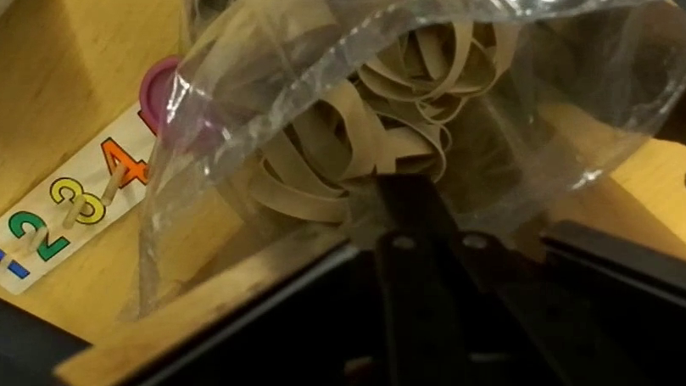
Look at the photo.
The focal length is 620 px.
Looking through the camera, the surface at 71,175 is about 41 cm away.
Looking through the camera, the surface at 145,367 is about 9 cm away.
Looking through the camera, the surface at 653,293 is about 11 cm away.
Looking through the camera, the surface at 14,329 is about 48 cm away.
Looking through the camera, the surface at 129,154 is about 41 cm away.
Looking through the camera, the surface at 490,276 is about 12 cm away.
